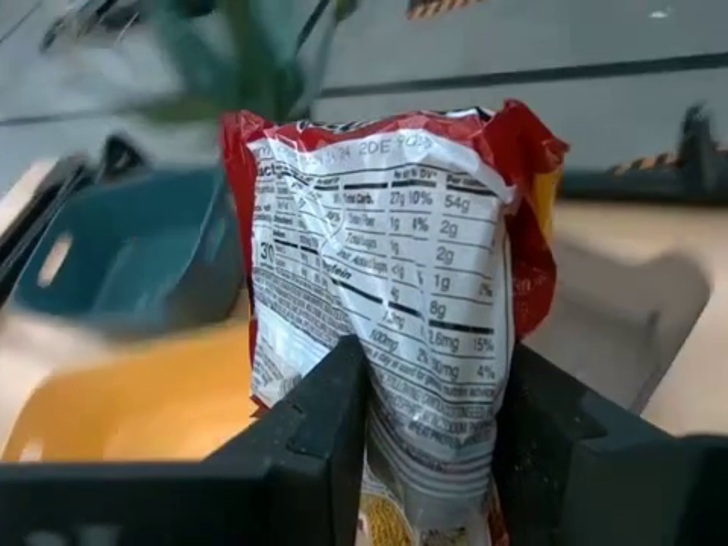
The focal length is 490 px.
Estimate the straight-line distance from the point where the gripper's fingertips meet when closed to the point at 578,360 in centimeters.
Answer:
24.0

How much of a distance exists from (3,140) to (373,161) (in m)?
3.778

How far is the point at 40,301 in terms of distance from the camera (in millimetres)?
451

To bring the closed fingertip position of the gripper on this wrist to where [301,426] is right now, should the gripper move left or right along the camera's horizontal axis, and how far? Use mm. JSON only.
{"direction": "left", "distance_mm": 19}

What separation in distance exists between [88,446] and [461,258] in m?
0.423

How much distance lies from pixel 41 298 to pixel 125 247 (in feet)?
0.340

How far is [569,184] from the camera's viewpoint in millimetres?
374

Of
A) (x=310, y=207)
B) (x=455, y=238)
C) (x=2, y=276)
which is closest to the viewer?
(x=455, y=238)

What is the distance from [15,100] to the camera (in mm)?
3299

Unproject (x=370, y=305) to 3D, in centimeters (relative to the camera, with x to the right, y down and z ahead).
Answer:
(0.1, 0.6, 8.8)

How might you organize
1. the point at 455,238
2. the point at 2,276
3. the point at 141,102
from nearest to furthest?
1. the point at 455,238
2. the point at 2,276
3. the point at 141,102

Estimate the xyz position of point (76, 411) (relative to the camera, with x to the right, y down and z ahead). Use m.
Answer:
(-0.226, 0.109, 0.386)

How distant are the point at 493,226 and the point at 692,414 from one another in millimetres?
272

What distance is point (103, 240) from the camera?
0.520 meters

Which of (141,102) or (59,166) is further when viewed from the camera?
(141,102)

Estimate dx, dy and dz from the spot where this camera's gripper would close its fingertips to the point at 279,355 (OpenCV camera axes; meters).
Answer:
(-0.032, 0.002, 0.013)

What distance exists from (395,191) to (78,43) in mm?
4305

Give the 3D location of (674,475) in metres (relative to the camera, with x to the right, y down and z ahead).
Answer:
(0.027, 0.018, 0.042)

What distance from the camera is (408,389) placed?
82 millimetres

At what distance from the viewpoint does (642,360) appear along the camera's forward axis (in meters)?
0.296

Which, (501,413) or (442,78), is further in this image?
(442,78)

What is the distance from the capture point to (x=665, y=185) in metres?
0.340

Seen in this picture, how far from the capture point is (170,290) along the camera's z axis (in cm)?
37.7

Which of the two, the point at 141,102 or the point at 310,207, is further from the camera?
the point at 141,102

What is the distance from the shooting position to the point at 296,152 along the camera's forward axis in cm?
10.8

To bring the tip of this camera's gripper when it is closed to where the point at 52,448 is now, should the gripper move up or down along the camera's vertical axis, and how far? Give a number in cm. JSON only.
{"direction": "down", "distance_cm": 11.3}

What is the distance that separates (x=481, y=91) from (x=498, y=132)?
6.100 feet
